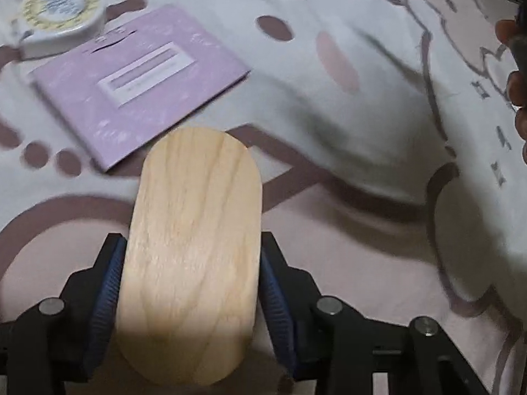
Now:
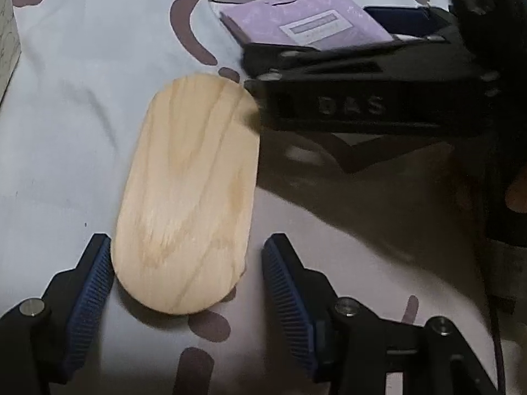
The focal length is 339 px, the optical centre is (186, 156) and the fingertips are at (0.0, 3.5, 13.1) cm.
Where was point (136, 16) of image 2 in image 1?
out of view
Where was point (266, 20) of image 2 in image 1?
[80, 77]
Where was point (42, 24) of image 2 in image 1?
out of view
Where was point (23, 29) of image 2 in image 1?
out of view
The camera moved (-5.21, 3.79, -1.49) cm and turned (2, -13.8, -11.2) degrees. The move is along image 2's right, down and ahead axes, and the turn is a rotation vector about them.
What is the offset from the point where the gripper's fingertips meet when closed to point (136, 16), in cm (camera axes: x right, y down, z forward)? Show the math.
Same point in image 1: out of view, so can't triangulate
Depth by eye ≈ 17.4 cm
Right of the camera ≈ -2.7 cm
Down from the camera ≈ -7.7 cm
From the fingertips = (right, down, depth) - fingertips = (-2.7, -7.7, 17.4) - (0.0, 3.5, 13.1) = (-2.7, -11.2, 4.3) cm
Would closing now pinch that exact spot? no
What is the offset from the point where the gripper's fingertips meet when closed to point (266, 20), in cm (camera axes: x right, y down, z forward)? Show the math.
Same point in image 1: (80, 77)
Lens distortion: too large to triangulate
Depth by eye ≈ 18.0 cm
Right of the camera ≈ 4.6 cm
Down from the camera ≈ -7.9 cm
From the fingertips = (right, down, depth) - fingertips = (4.6, -7.9, 18.0) - (0.0, 3.5, 13.1) = (4.6, -11.4, 4.9) cm
Would closing now pinch that exact spot? no
